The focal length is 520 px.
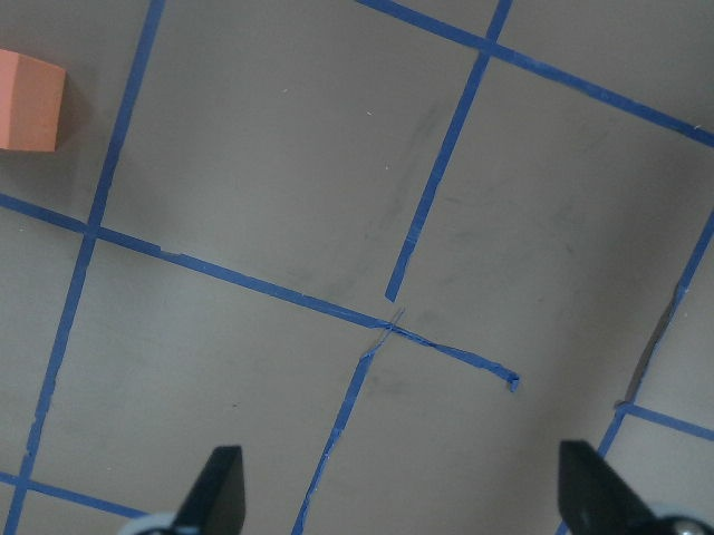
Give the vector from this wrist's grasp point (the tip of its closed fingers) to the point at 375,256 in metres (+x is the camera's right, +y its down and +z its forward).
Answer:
(0.002, -0.068, 0.265)

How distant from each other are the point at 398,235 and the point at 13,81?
28.6cm

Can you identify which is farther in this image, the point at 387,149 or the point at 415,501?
the point at 415,501

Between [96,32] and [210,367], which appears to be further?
[210,367]

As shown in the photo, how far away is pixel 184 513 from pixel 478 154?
36.0 cm

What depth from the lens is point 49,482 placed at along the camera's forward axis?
0.45 metres

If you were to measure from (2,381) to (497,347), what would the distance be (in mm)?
418

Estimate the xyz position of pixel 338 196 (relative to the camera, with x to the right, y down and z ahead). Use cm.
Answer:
(-1.6, -5.8, 41.4)

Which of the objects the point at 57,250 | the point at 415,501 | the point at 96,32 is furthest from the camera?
the point at 415,501

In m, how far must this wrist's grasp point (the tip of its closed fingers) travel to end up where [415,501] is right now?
0.35

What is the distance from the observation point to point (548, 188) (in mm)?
421

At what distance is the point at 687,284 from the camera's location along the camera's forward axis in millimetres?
444

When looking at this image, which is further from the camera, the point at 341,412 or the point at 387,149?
the point at 341,412

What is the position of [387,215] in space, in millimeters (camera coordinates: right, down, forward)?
(24, -44, 419)

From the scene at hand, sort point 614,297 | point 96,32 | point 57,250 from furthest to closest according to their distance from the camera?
1. point 614,297
2. point 57,250
3. point 96,32

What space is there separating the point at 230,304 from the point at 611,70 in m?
0.36

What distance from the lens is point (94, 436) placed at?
17.51 inches

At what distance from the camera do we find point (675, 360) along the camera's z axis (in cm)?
45.8

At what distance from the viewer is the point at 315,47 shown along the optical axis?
0.39 meters

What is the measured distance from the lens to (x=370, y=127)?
0.40 meters

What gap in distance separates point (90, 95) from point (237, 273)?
0.567ft

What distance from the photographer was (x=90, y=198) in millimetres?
404

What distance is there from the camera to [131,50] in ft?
1.26

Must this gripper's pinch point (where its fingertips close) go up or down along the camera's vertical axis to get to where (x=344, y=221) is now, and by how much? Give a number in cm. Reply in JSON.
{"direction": "up", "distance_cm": 9.7}

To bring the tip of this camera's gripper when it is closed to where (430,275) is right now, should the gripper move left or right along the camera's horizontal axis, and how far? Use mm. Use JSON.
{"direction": "right", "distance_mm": 47}

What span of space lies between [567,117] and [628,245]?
0.12m

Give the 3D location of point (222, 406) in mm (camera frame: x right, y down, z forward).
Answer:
(-117, 118, 445)
